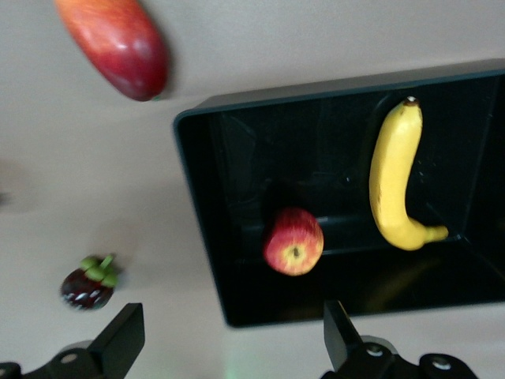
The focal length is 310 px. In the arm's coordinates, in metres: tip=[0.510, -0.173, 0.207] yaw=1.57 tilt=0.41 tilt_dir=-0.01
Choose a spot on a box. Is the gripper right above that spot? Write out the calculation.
Box: at (265, 150)
Spot straight below the gripper: (245, 160)
Gap right in the picture ≈ 0.022 m
Gap up in the picture ≈ 0.011 m
Picture right, in the arm's axes = (cos(yaw), sin(yaw)) = (cos(1.57), sin(1.57)) = (0.001, 1.000)
Picture up, in the arm's axes = (-sin(yaw), cos(yaw)) = (-1.000, 0.001)
Move = gap right × picture right + gap up × picture up = 0.022 × (0.001, 1.000) + 0.011 × (-1.000, 0.001) = (-0.011, 0.022) m
New position = tip + move = (0.510, -0.173) + (-0.011, 0.022) = (0.499, -0.151) m
Distance to move = √((-0.011)² + 0.022²) = 0.025 m
Lined up (within 0.02 m)? 0.025 ≥ 0.02, so no
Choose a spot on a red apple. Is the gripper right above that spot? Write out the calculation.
Red apple: at (293, 240)
Spot straight below the gripper: (245, 160)
Gap right in the picture ≈ 0.050 m
Gap up in the picture ≈ -0.065 m
Picture right, in the arm's axes = (cos(yaw), sin(yaw)) = (cos(1.57), sin(1.57)) = (0.001, 1.000)
Picture up, in the arm's axes = (-sin(yaw), cos(yaw)) = (-1.000, 0.001)
Move = gap right × picture right + gap up × picture up = 0.050 × (0.001, 1.000) + (-0.065) × (-1.000, 0.001) = (0.065, 0.050) m
New position = tip + move = (0.510, -0.173) + (0.065, 0.050) = (0.575, -0.123) m
Distance to move = √(0.065² + 0.050²) = 0.082 m
Lined up (within 0.02 m)? 0.082 ≥ 0.02, so no
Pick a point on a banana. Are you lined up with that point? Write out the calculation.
Banana: at (404, 232)
Spot straight below the gripper: (245, 160)
Gap right in the picture ≈ 0.182 m
Gap up in the picture ≈ -0.079 m
Picture right, in the arm's axes = (cos(yaw), sin(yaw)) = (cos(1.57), sin(1.57)) = (0.001, 1.000)
Picture up, in the arm's axes = (-sin(yaw), cos(yaw)) = (-1.000, 0.001)
Move = gap right × picture right + gap up × picture up = 0.182 × (0.001, 1.000) + (-0.079) × (-1.000, 0.001) = (0.079, 0.182) m
New position = tip + move = (0.510, -0.173) + (0.079, 0.182) = (0.589, 0.009) m
Distance to move = √(0.079² + 0.182²) = 0.198 m
Lined up (within 0.02 m)? 0.198 ≥ 0.02, so no
